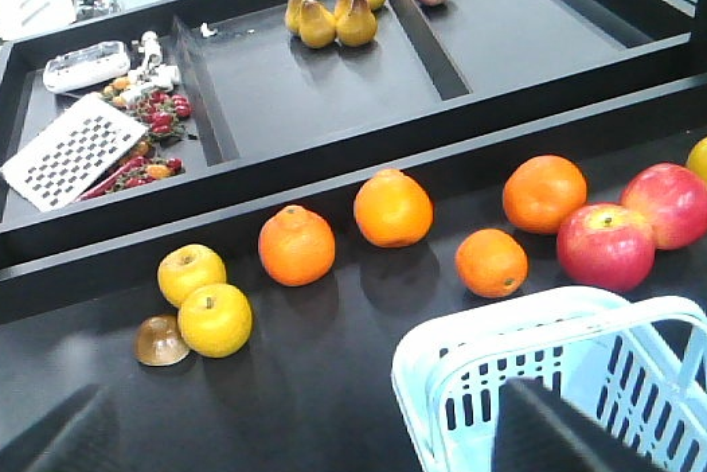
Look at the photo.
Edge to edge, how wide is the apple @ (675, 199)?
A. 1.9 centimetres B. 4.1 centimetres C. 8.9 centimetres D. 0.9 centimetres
C. 8.9 centimetres
